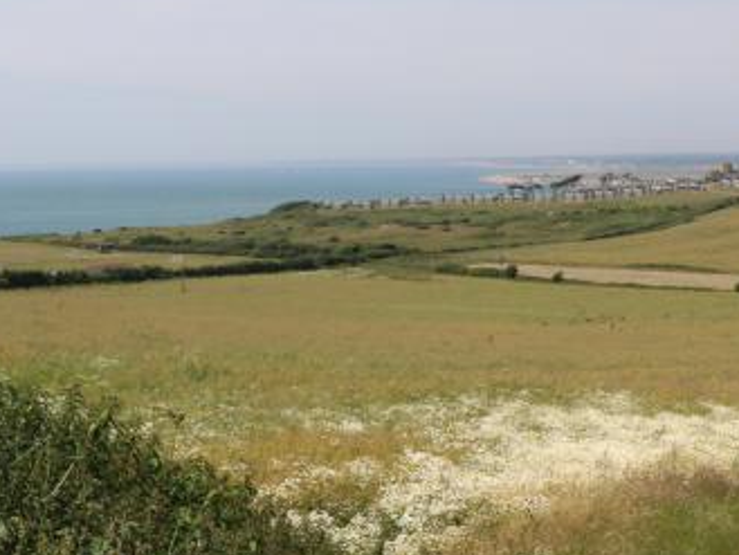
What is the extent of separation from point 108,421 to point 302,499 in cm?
682

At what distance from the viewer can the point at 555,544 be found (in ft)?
51.5

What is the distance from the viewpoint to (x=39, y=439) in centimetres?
1017

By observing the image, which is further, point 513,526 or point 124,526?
point 513,526

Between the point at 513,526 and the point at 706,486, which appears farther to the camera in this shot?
the point at 706,486

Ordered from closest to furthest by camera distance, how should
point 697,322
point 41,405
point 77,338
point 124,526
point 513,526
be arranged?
point 124,526
point 41,405
point 513,526
point 77,338
point 697,322

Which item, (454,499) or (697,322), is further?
(697,322)

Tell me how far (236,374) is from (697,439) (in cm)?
1881

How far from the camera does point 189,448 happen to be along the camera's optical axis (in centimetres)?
2295

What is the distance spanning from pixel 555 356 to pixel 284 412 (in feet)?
77.8

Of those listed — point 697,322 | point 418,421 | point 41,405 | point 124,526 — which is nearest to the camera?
point 124,526

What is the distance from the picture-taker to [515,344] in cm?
5504

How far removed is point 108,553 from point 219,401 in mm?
23526

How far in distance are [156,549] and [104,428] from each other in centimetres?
275

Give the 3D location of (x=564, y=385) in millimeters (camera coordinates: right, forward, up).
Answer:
(6661, 35706, -3683)

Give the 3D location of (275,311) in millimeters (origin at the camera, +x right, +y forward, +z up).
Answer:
(-7043, 74484, -2489)

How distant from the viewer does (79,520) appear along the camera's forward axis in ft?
29.3

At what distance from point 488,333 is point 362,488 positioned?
140 ft

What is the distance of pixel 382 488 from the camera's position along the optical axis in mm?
18892

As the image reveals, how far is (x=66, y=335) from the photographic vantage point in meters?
55.2

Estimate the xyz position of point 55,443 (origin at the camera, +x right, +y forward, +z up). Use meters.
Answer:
(-3.33, 10.58, -1.76)

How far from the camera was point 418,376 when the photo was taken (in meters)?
39.4

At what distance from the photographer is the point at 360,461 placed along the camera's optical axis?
20.8m
